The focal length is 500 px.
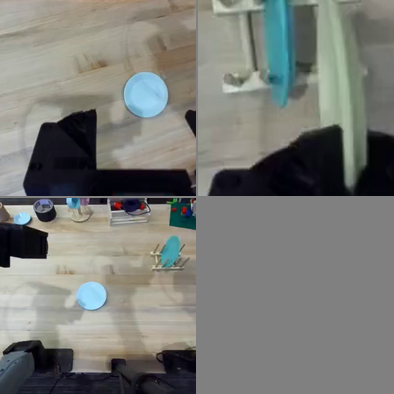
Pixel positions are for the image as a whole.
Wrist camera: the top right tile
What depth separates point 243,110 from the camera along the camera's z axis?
0.449 metres

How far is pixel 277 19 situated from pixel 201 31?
11.9cm

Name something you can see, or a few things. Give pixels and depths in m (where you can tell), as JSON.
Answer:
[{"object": "cream plate", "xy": [341, 69]}, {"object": "dish rack", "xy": [288, 2], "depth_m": 0.334}]

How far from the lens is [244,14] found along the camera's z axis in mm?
439

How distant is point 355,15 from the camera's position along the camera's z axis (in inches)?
17.63

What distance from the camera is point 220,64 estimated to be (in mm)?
448

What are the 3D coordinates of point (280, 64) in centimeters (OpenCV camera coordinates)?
(-1.1, -2.4, 36.0)

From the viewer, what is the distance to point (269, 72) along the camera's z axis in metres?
0.414

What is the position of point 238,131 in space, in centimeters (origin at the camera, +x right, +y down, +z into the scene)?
(-5.0, 3.0, 44.9)

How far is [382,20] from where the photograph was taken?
0.448 metres

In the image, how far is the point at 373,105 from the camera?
1.469 ft

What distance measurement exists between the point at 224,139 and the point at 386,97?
0.150m

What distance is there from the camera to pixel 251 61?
440 mm

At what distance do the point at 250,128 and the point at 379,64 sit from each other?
13.0cm
